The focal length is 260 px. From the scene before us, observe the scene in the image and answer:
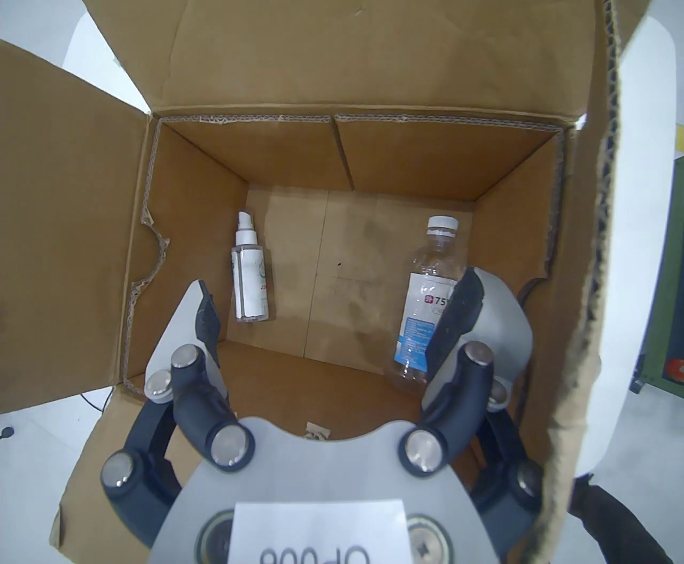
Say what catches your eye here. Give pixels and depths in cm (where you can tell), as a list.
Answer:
- small spray bottle (250, 277): 31.1 cm
- clear bottle (428, 300)
- open box (405, 63): 13.5 cm

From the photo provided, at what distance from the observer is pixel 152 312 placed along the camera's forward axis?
232 millimetres

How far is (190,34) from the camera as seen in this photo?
0.142 meters

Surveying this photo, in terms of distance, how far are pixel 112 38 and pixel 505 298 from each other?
26.2 centimetres

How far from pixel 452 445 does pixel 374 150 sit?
0.692ft

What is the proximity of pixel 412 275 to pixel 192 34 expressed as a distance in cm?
24.7

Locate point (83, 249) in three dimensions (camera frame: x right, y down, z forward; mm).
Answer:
(-178, -17, 176)

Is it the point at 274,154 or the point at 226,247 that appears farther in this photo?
the point at 226,247

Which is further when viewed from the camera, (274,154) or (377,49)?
(274,154)

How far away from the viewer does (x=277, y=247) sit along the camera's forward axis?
34.3cm

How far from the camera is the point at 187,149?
0.795ft

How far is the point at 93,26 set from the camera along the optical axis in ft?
1.401

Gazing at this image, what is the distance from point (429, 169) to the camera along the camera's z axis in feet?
0.758

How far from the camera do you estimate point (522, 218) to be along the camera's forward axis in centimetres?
18.0

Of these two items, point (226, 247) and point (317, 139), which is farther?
point (226, 247)

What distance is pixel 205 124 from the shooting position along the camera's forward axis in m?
0.210

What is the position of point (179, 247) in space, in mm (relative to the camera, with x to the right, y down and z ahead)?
(-150, -25, 252)

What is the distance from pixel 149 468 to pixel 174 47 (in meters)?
0.219
